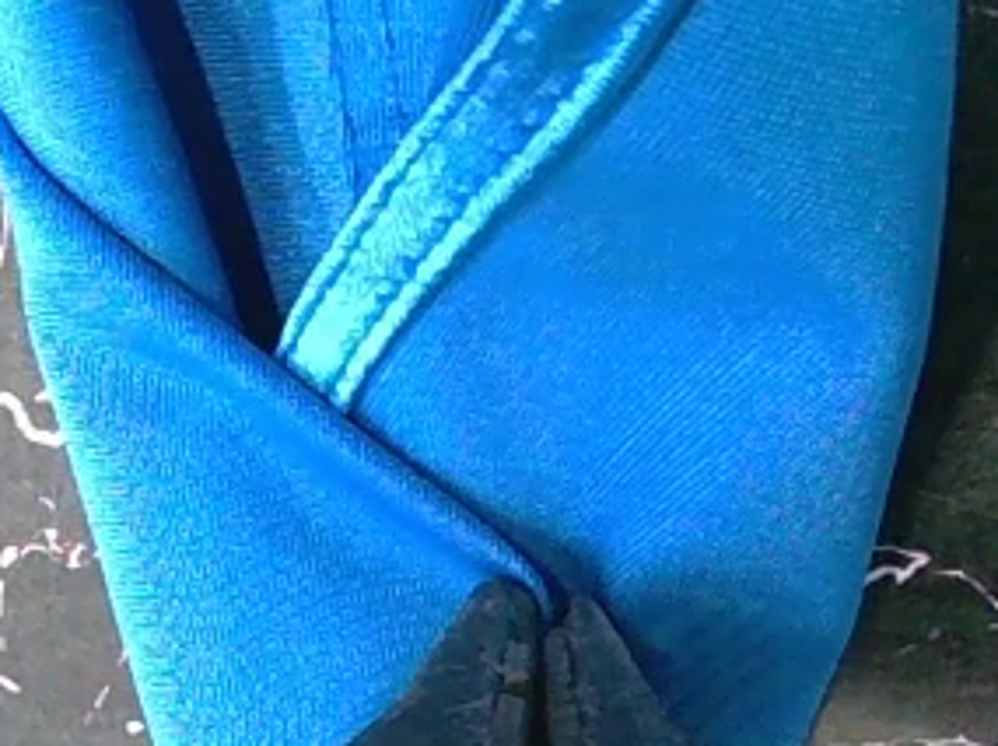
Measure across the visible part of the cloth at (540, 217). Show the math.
Actual span ≈ 8.5 cm
Endpoints: (12, 217), (940, 217)
Apparent span = 940 - 12 = 928 px
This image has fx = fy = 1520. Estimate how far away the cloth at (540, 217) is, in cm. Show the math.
Distance = focal length * actual span / apparent span = 1520 * 8.5 / 928 = 13.9 cm
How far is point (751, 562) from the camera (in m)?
0.132
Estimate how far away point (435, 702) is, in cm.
11.1
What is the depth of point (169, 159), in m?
0.143
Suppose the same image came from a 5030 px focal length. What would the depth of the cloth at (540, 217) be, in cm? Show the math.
Distance = focal length * actual span / apparent span = 5030 * 8.5 / 928 = 46.1 cm
